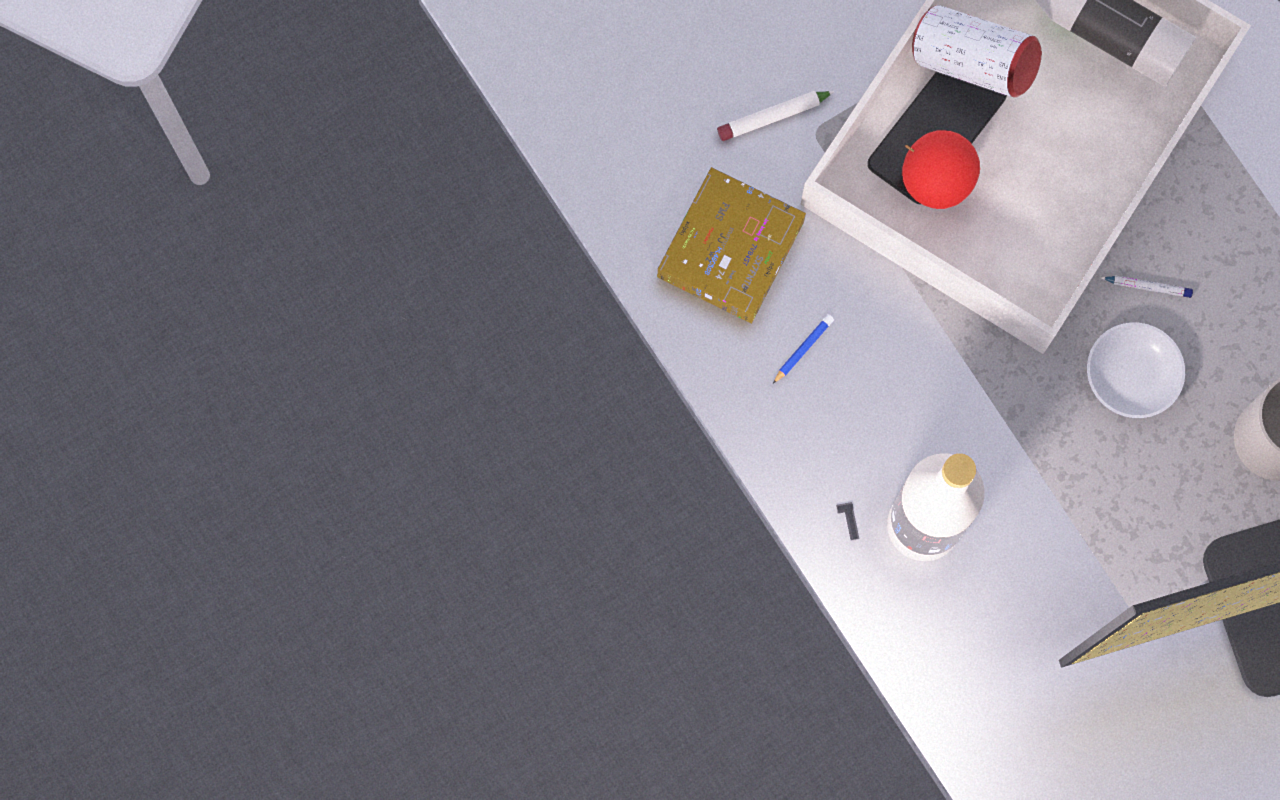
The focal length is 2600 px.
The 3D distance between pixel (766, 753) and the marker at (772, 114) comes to 1.08 meters.
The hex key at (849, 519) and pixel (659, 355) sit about 0.26 meters from each other.
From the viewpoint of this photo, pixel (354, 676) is 3.52 meters away.
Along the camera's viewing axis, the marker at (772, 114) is 2.76 meters out.
